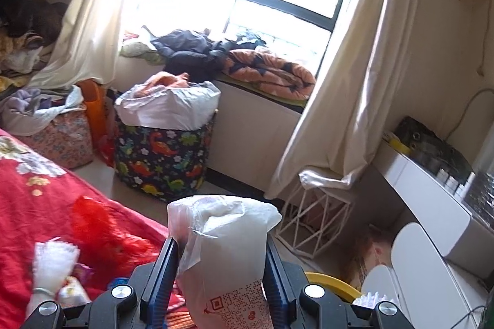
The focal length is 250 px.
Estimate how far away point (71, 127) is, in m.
1.184
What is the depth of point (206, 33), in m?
1.499
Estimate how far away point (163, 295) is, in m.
0.084
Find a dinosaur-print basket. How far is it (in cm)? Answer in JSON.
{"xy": [164, 163], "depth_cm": 116.9}
